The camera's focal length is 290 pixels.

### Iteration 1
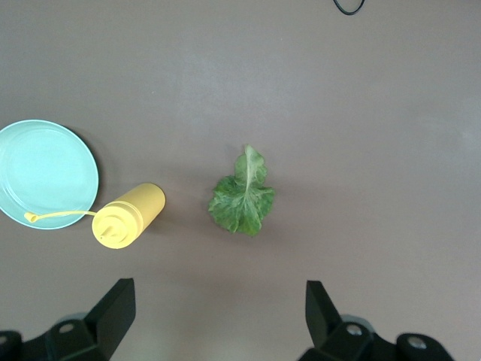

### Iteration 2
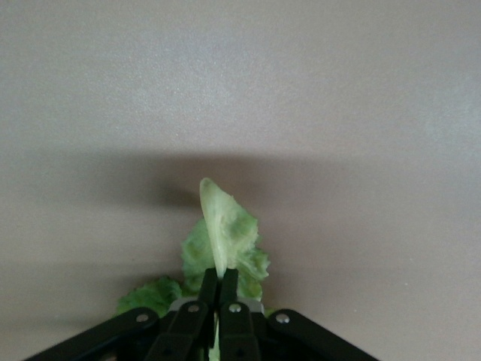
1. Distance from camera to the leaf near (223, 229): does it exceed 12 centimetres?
Yes.
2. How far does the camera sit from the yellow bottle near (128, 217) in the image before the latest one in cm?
The distance from the camera to the yellow bottle near (128, 217) in the image before the latest one is 39.8 centimetres.
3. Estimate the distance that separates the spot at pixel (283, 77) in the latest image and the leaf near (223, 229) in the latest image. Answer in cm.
The spot at pixel (283, 77) in the latest image and the leaf near (223, 229) in the latest image are 8.8 centimetres apart.
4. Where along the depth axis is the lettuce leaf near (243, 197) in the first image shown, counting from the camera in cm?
The distance between the camera and the lettuce leaf near (243, 197) in the first image shown comes out to 54.4 centimetres.
